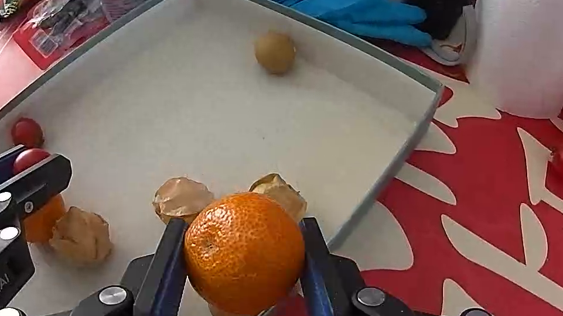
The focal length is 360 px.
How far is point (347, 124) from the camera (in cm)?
19.8
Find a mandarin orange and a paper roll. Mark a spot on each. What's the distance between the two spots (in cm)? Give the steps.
Mandarin orange: at (244, 251), depth ≈ 9.1 cm
Paper roll: at (532, 22), depth ≈ 14.0 cm
Difference across the image ≈ 17.9 cm
Depth difference = 14.0 − 9.1 = 4.9 cm
Distance = √(difference across the image² + depth difference²) = √(17.9² + 4.9²) = 18.6 cm
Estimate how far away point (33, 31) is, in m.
0.29
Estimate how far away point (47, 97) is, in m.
0.23
